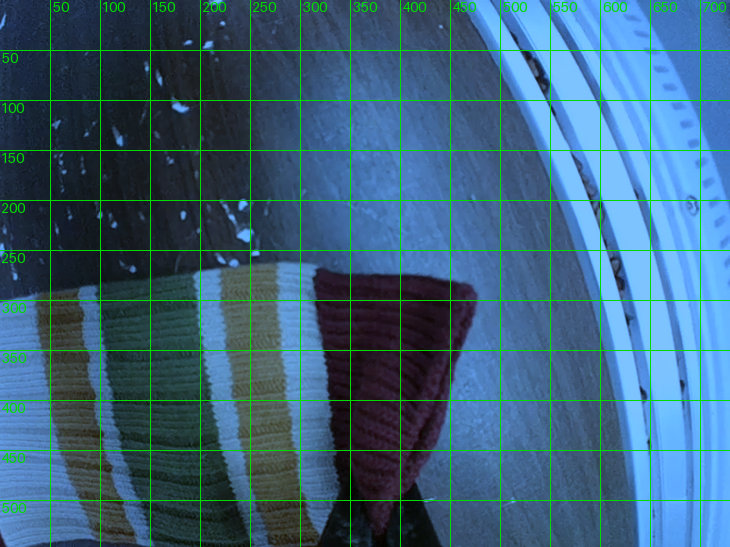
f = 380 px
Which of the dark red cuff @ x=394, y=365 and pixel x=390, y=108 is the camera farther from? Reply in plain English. That's pixel x=390, y=108.
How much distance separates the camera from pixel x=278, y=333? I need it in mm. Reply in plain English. I'd say 98 millimetres.
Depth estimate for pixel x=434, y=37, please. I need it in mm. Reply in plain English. Looks like 119 millimetres.
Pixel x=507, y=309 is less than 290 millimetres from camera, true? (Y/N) Y
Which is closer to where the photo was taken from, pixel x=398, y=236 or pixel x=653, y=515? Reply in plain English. Pixel x=398, y=236, by the look of it.
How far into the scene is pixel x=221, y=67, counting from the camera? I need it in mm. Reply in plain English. Estimated at 103 millimetres.
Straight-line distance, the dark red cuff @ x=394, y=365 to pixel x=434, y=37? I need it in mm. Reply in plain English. Around 115 millimetres, point to point.
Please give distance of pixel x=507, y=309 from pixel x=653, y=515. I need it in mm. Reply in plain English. Looks like 147 millimetres.
